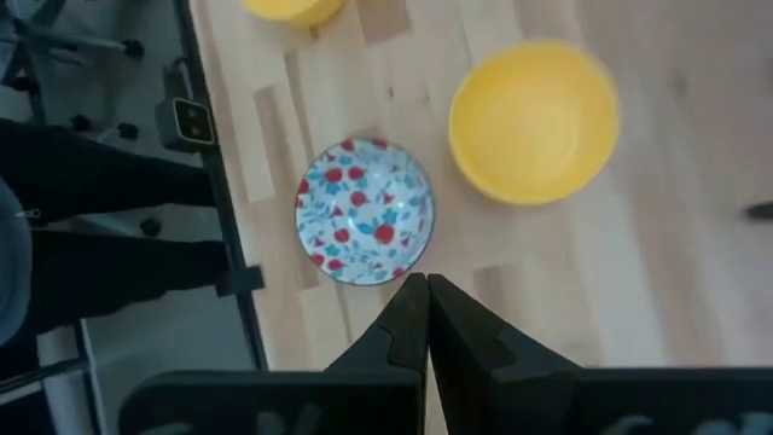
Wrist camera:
- grip width for the yellow bowl at column 535, row 112: 119 millimeters
- the top floral bowl at column 366, row 203 z-depth: 366 millimeters
